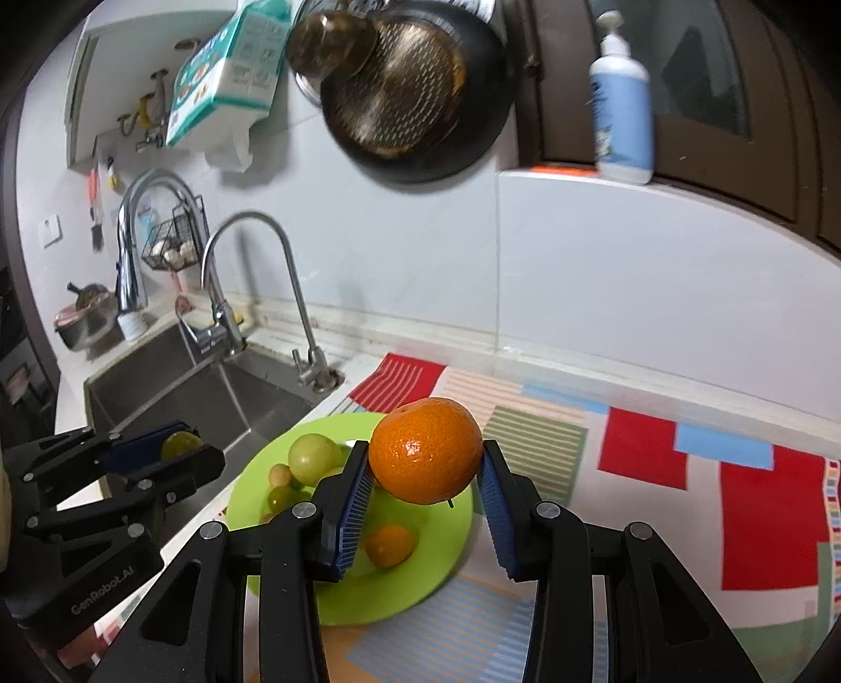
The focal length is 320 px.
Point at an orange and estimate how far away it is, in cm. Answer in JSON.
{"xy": [424, 451], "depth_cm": 9.9}
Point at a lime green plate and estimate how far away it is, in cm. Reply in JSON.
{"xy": [369, 593], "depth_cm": 18.5}
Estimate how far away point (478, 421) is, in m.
0.35
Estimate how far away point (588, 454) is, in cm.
28.8
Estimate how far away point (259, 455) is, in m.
0.30
